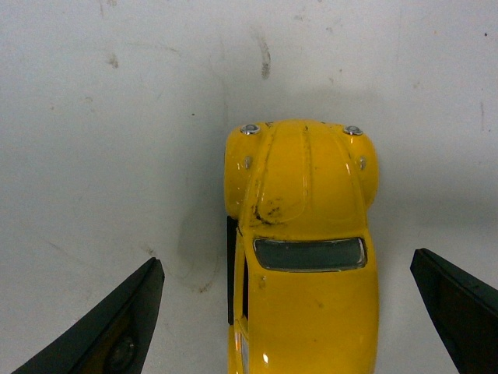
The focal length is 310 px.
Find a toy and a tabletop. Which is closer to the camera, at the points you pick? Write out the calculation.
Toy: pixel (304, 234), depth ≈ 8.4 cm
Tabletop: pixel (117, 118), depth ≈ 10.7 cm
Comparison: 8.4 < 10.7
Closer to the camera: toy
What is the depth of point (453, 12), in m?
0.119
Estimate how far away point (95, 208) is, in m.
0.108
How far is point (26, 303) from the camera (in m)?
0.109
